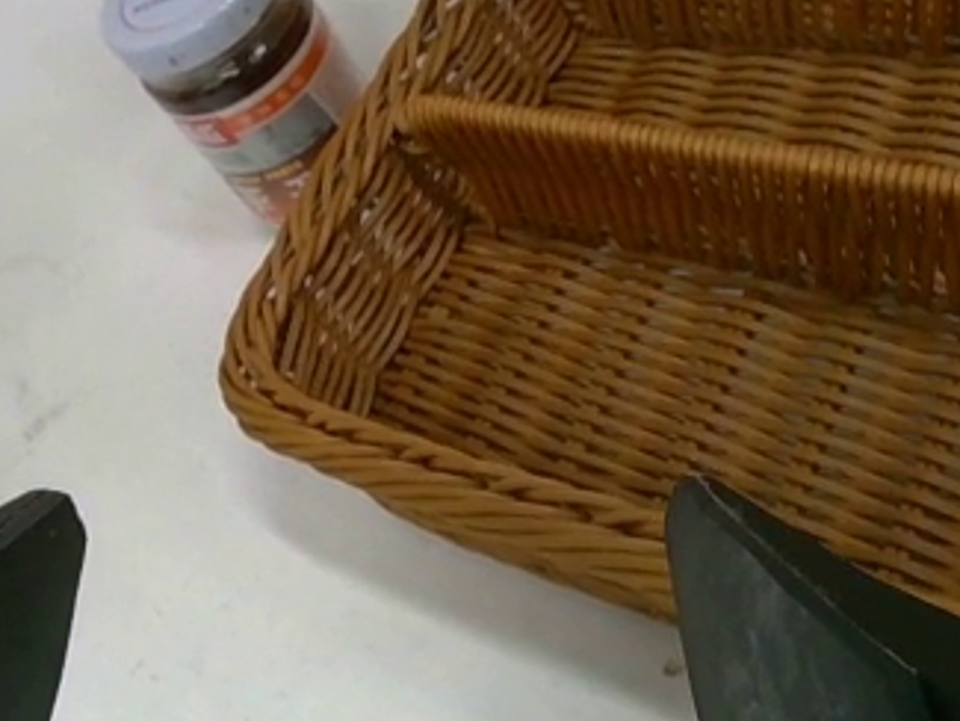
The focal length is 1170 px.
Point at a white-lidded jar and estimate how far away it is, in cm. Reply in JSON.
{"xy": [211, 16], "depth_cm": 34.2}
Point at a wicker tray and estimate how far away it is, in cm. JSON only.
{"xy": [796, 172], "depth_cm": 26.4}
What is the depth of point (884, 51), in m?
0.34
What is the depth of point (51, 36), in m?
0.57
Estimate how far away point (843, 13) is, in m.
0.33
